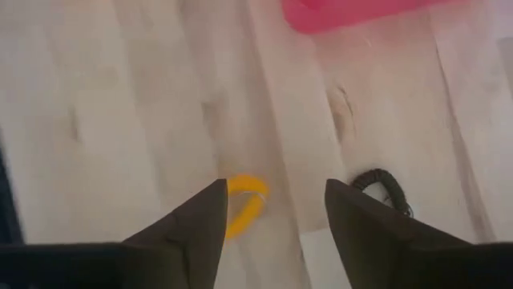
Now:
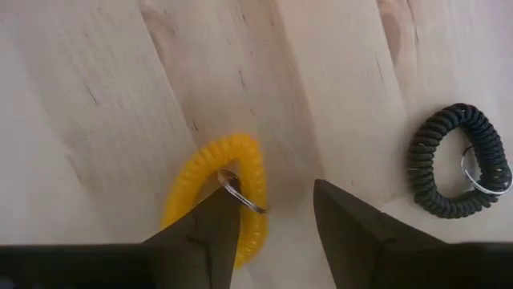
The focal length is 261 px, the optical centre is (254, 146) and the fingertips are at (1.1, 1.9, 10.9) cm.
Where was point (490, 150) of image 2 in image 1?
[399, 199]
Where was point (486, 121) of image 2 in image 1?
[394, 180]
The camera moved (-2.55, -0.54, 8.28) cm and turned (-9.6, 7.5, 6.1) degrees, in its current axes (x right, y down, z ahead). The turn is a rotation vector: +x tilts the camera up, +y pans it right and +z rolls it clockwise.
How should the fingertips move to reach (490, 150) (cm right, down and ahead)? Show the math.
Match in image 1: (399, 199)
Lens distortion: small
Without the rotation = (399, 199) rotated by (9.6, -7.5, -6.1) degrees = (358, 140)
Parallax in x = 358 - 490 = -132 px
Pixels from centre = 358 - 254 = 104 px
Depth = (focal length * move right - pixels from centre * move ahead) / parallax = (261 * (-2.55) - 104 * 8.28) / (-132) = (-665.55 - 861.12) / (-132) = -1526.67 / (-132) = 11.6 cm
Right of the camera: about 10.7 cm
Down from the camera: about 0.2 cm
From the fingertips = (right, down, depth) - fingertips = (10.7, 0.2, 11.6) - (1.1, 1.9, 10.9) = (9.6, -1.7, 0.7) cm
If I closed now, would that point be between the fingertips? no
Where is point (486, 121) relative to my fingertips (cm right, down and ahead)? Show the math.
Match in image 1: (394, 180)
Lens distortion: small
Without the rotation = (394, 180) rotated by (9.6, -7.5, -6.1) degrees = (353, 123)
Parallax in x = 353 - 486 = -133 px
Pixels from centre = 353 - 254 = 99 px
Depth = (focal length * move right - pixels from centre * move ahead) / parallax = (261 * (-2.55) - 99 * 8.28) / (-133) = (-665.55 - 819.72) / (-133) = -1485.27 / (-133) = 11.2 cm
Right of the camera: about 10.2 cm
Down from the camera: about -1.1 cm
From the fingertips = (right, down, depth) - fingertips = (10.2, -1.1, 11.2) - (1.1, 1.9, 10.9) = (9.1, -3.0, 0.3) cm
If I closed now, would that point be between the fingertips? no
